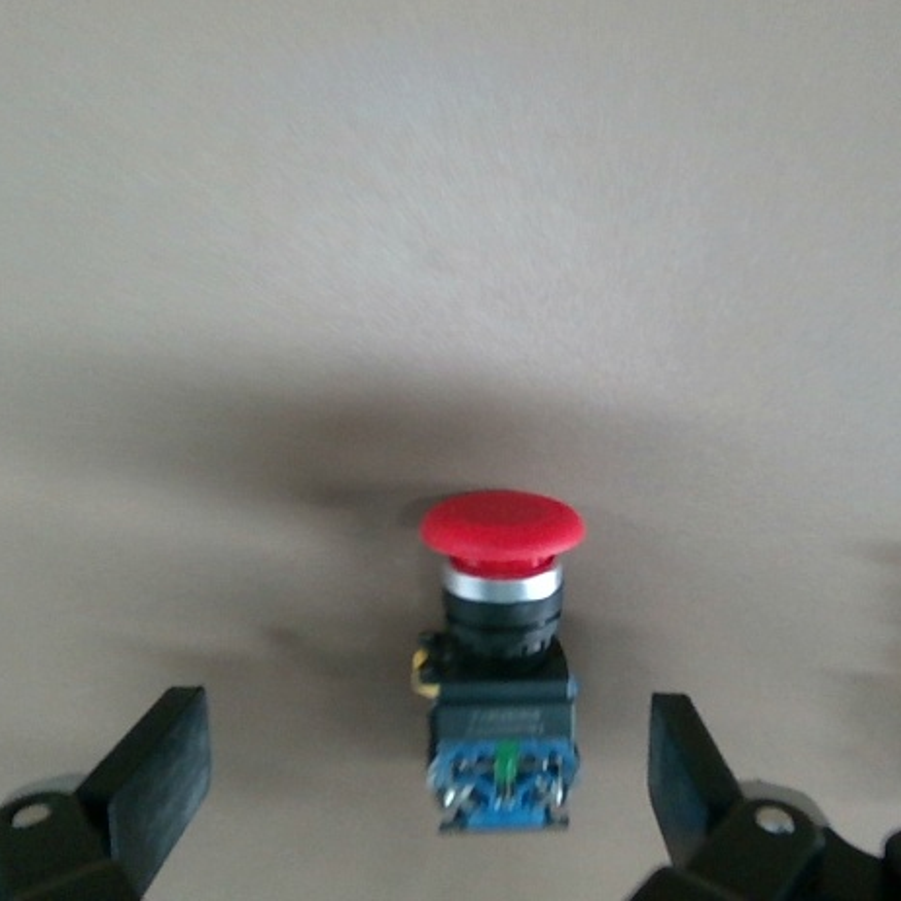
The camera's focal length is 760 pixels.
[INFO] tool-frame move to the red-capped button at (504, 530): Right 0.016m, up 0.036m, forward 0.017m.
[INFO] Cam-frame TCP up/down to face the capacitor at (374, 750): Not in this picture.
